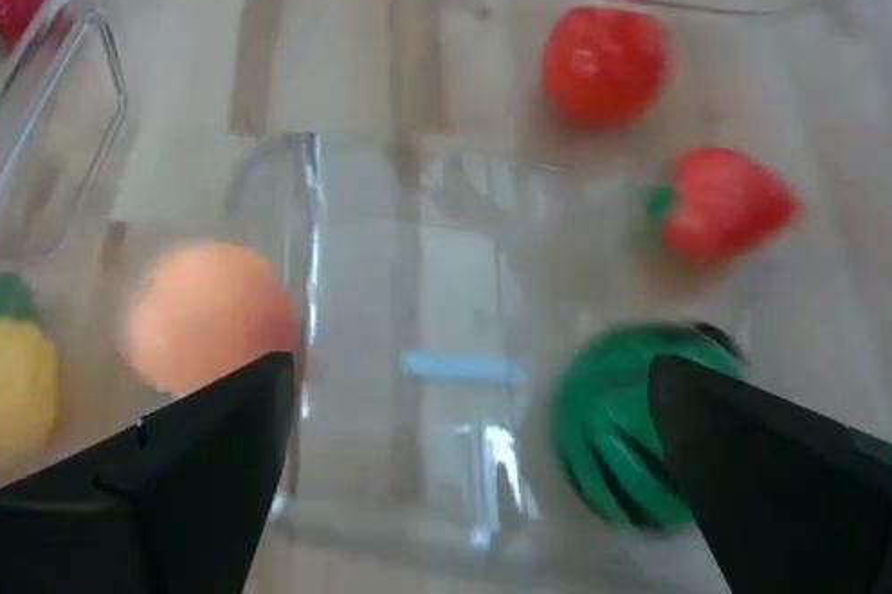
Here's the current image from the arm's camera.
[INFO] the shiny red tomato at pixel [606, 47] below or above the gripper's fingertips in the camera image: Above.
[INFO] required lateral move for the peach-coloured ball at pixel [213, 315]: Left.
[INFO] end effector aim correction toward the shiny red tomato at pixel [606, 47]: 2.5 inches right; 2.4 inches up.
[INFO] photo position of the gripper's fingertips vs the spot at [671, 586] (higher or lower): Higher.
